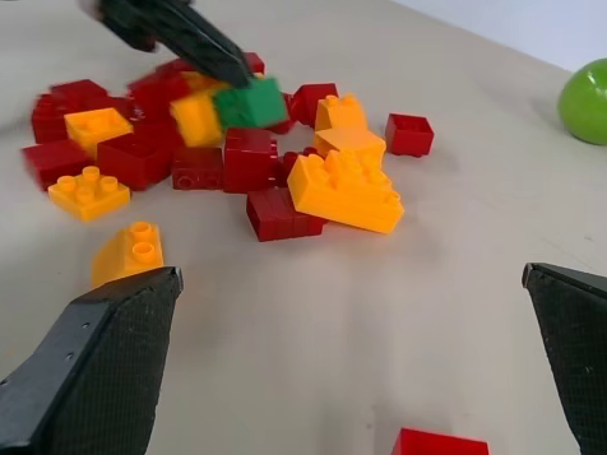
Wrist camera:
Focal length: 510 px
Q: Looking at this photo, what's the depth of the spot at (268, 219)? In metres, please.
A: 0.276 metres.
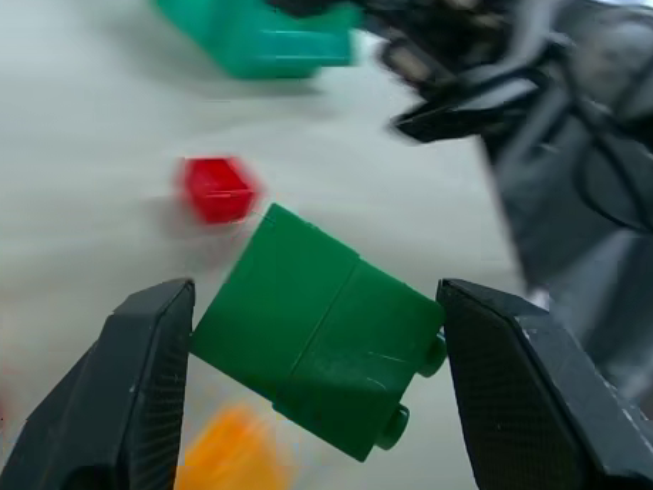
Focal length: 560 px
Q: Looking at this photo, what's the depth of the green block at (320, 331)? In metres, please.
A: 0.100 metres.
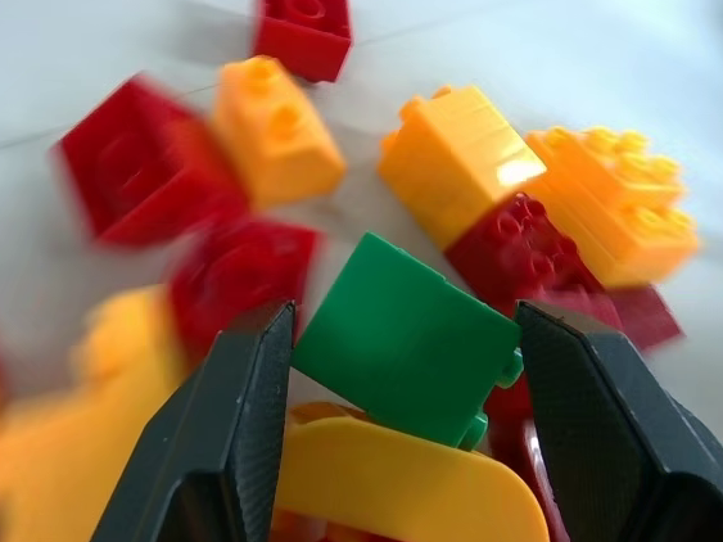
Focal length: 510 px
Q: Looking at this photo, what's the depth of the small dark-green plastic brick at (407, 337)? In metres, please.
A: 0.100 metres.
